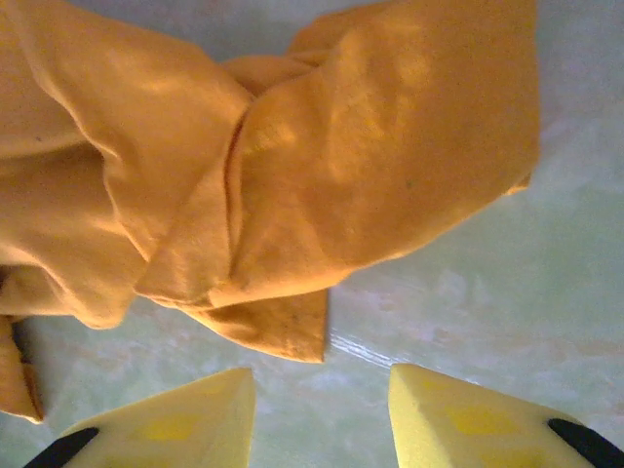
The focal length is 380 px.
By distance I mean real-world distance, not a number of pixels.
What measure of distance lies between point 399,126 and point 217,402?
11.5 centimetres

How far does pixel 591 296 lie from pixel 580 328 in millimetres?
15

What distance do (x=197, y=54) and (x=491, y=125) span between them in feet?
0.39

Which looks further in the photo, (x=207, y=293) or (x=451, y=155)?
(x=207, y=293)

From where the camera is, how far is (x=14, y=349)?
255 millimetres

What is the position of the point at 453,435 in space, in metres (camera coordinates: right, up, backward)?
(0.022, -0.032, -0.060)

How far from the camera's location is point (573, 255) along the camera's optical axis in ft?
0.52

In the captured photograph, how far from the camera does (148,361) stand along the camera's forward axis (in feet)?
0.78

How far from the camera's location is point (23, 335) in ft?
0.88

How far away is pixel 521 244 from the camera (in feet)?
0.54

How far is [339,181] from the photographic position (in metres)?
0.15

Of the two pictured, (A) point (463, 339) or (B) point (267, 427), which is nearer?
(A) point (463, 339)

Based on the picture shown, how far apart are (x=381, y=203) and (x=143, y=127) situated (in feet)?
0.34

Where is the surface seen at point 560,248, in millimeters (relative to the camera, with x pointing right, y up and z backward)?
(104, -6, -159)

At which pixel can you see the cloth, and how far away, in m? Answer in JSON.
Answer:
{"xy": [284, 331], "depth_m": 0.198}

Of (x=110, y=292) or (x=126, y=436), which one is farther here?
(x=110, y=292)

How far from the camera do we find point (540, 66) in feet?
0.49

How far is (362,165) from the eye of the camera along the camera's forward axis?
0.15m
